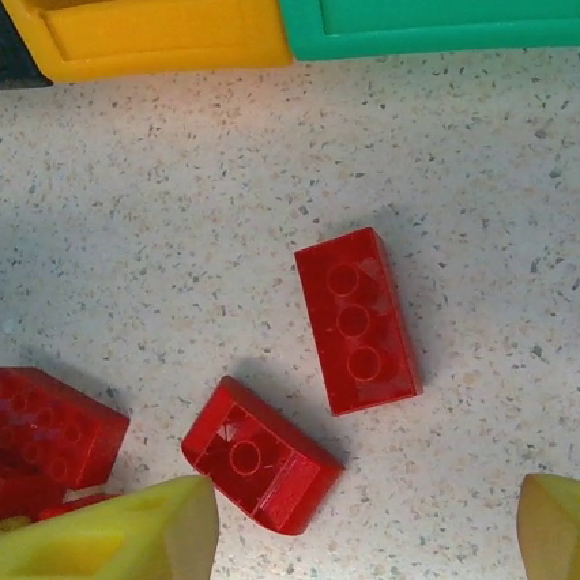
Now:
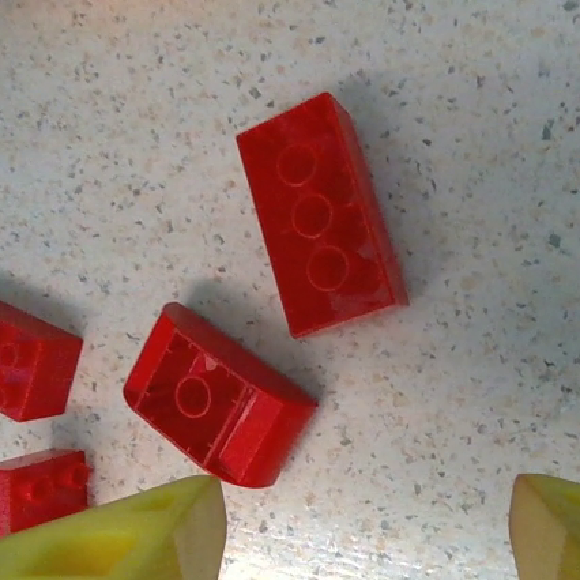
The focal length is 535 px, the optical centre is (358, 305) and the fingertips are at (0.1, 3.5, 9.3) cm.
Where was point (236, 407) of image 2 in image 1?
[282, 468]
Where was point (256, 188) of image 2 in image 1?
[309, 294]
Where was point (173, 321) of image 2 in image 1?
[230, 393]
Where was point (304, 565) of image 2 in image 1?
out of view
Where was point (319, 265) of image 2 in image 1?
[357, 360]
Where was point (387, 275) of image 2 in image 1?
[410, 371]
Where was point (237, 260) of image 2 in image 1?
[281, 344]
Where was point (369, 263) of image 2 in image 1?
[394, 359]
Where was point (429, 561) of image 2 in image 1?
out of view
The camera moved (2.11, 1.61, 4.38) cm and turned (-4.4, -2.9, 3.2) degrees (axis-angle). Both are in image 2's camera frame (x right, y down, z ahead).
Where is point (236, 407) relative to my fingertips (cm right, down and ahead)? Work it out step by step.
In image 1: (282, 468)
Lens distortion: small
With the camera's turn undone = (282, 468) rotated by (4.4, 2.9, -3.2) degrees = (319, 426)
Shift in x = 319 - 236 = 83 px
Pixels from centre = 319 - 358 = -39 px
Depth = (focal length × move right - pixels from centre × move ahead) / shift = (535 × 2.11 - (-39) × 4.38) / 83 = (1128.85 - (-170.82)) / 83 = 1299.67 / 83 = 15.7 cm
Right of the camera = (x - centre x) × depth / focal length = (236 - 358) × 15.7 / 535 = -3.6 cm
Down from the camera = (y - centre y) × depth / focal length = (407 - 305) × 15.7 / 535 = 3.0 cm
From the fingertips = (right, down, depth) - fingertips = (-3.6, 3.0, 15.7) - (0.1, 3.5, 9.3) = (-3.7, -0.5, 6.4) cm
Would closing now pinch that exact spot? no
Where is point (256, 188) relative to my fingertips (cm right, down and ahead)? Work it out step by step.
In image 1: (309, 294)
Lens distortion: small
With the camera's turn undone = (309, 294) rotated by (4.4, 2.9, -3.2) degrees = (334, 255)
Shift in x = 334 - 256 = 78 px
Pixels from centre = 334 - 358 = -24 px
Depth = (focal length × move right - pixels from centre × move ahead) / shift = (535 × 2.11 - (-24) × 4.38) / 78 = (1128.85 - (-105.12)) / 78 = 1233.97 / 78 = 15.8 cm
Right of the camera = (x - centre x) × depth / focal length = (256 - 358) × 15.8 / 535 = -3.0 cm
Down from the camera = (y - centre y) × depth / focal length = (188 - 305) × 15.8 / 535 = -3.5 cm
From the fingertips = (right, down, depth) - fingertips = (-3.0, -3.5, 15.8) - (0.1, 3.5, 9.3) = (-3.1, -7.0, 6.5) cm
Would closing now pinch that exact spot? no
